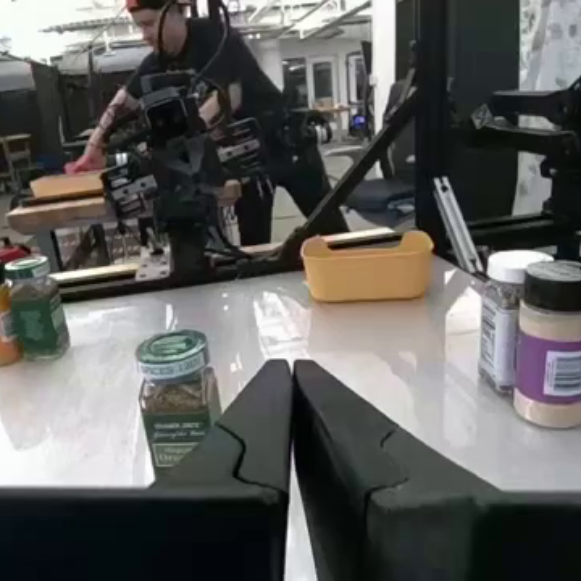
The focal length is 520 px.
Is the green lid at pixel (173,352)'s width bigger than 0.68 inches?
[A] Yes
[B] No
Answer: A
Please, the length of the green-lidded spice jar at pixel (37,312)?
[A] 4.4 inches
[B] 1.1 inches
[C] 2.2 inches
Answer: A
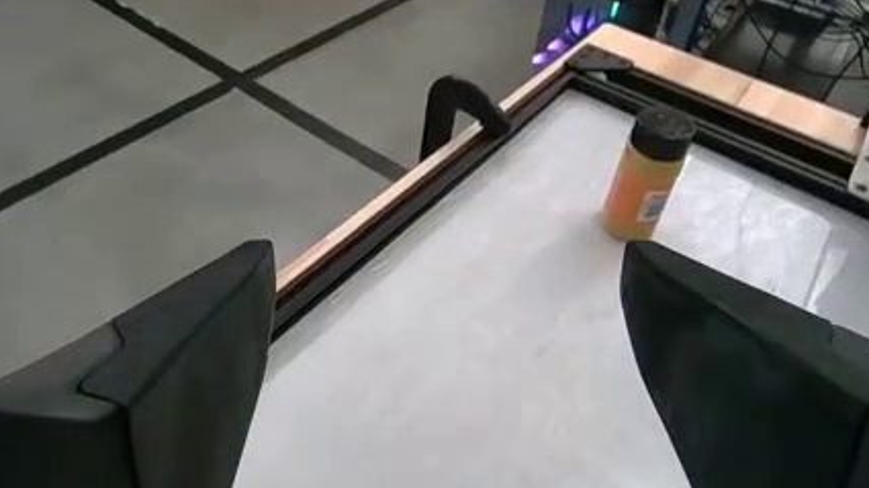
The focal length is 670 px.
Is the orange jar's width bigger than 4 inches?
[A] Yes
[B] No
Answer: B
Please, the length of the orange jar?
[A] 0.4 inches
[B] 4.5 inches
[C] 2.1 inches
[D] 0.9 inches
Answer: B
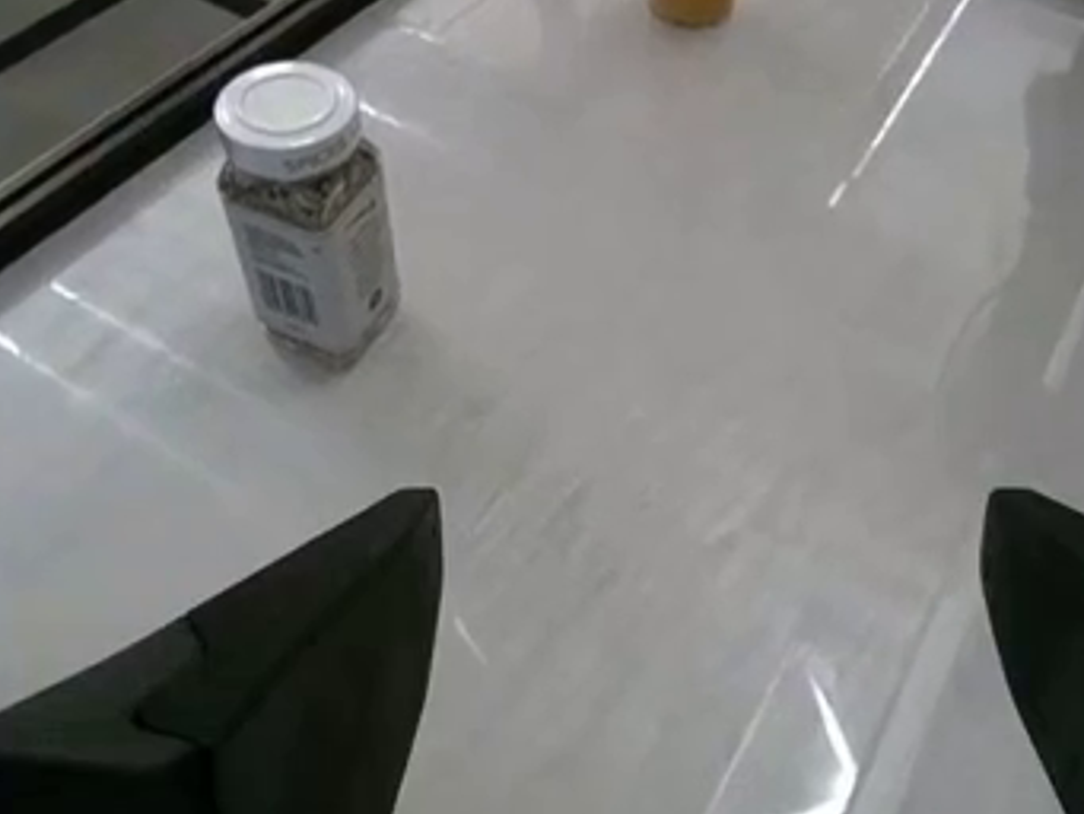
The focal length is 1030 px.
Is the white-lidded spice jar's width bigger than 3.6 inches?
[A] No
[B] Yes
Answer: A
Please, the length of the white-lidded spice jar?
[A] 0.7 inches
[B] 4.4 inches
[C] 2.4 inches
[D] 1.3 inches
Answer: B
